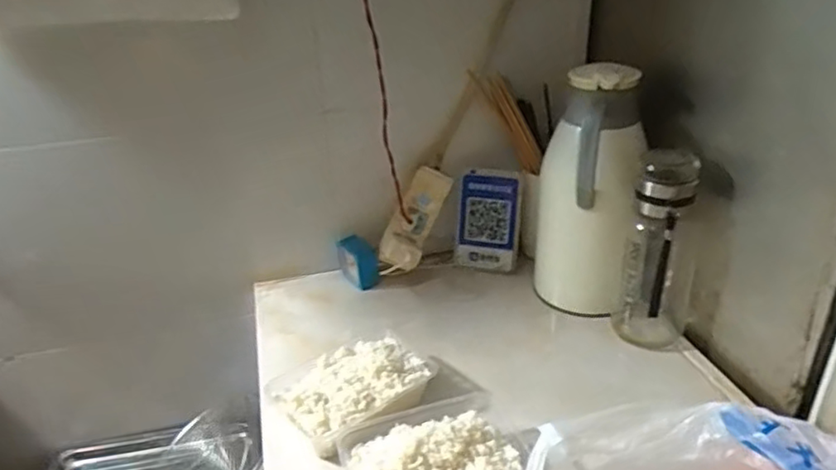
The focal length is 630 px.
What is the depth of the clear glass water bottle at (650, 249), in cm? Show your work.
Opposite edges: (678, 149), (643, 347)
True span ≈ 23.9 cm
Span in the image = √((678 − 643)² + (347 − 149)²) = 201 px
Distance from the camera = focal length × true span / span in the image = 630 × 23.9 / 201 = 74.9 cm
